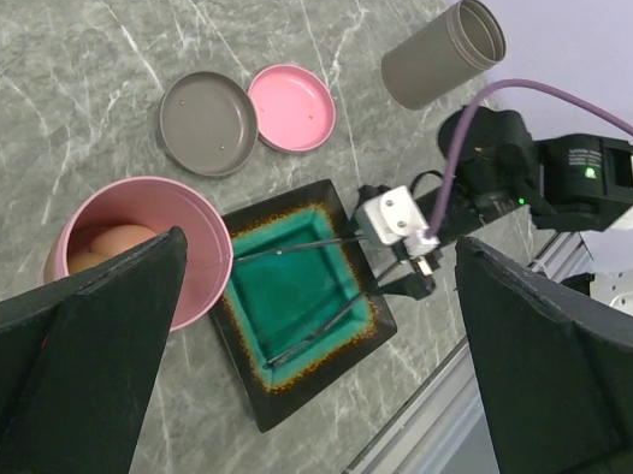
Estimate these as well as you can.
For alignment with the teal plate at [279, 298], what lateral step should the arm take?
Left 5.8 cm
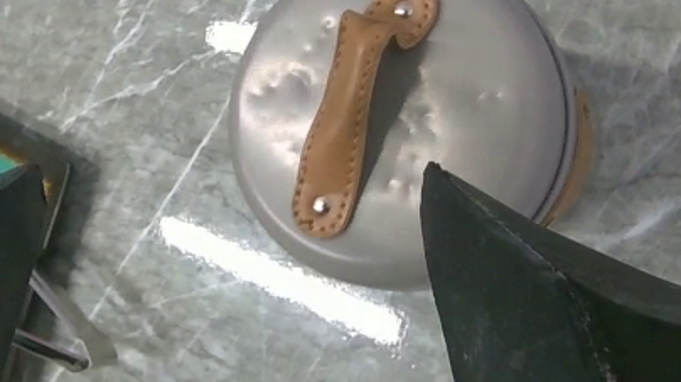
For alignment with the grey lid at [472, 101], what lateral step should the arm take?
Right 6.8 cm
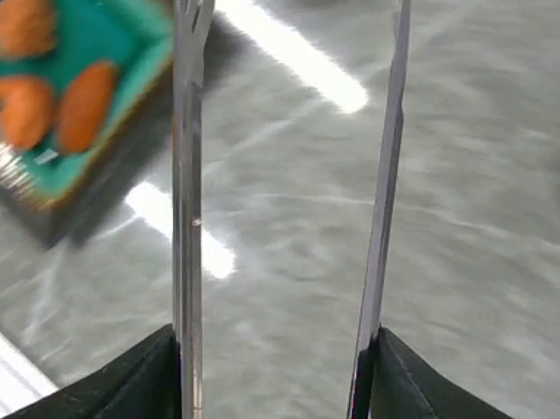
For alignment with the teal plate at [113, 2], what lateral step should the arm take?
Left 12.5 cm
